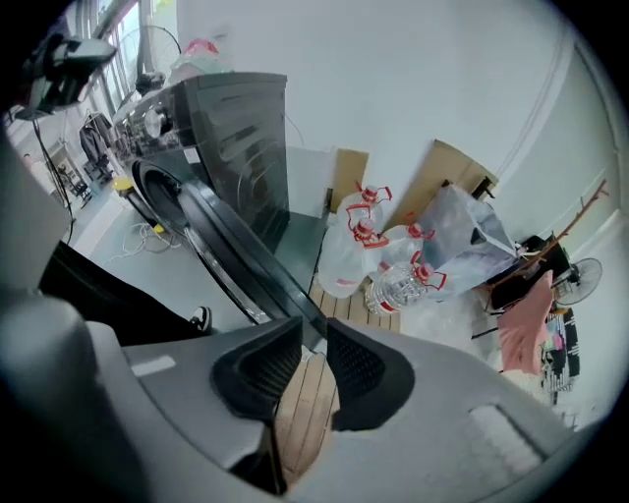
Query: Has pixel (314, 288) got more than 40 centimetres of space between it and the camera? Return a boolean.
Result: True
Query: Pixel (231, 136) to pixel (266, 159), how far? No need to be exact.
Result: 22 centimetres.
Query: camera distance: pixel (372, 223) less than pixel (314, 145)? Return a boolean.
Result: True
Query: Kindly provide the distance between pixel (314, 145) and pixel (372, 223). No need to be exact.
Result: 65 centimetres.
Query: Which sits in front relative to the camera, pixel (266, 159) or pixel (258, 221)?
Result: Pixel (266, 159).
